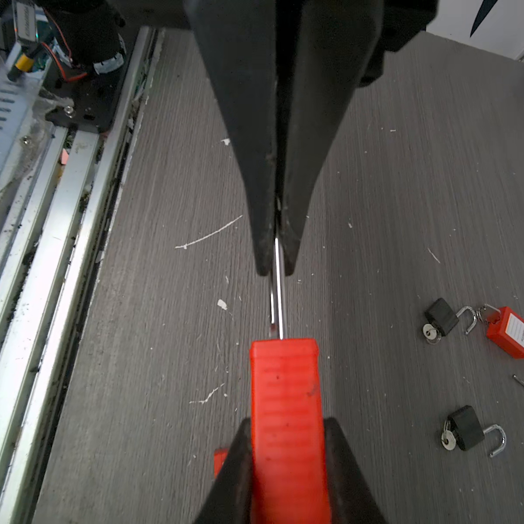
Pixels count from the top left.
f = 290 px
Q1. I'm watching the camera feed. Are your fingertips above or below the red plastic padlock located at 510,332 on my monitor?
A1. Below

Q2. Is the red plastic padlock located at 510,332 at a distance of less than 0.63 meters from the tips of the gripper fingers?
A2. Yes

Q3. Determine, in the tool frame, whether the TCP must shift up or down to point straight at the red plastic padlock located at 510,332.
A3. Down

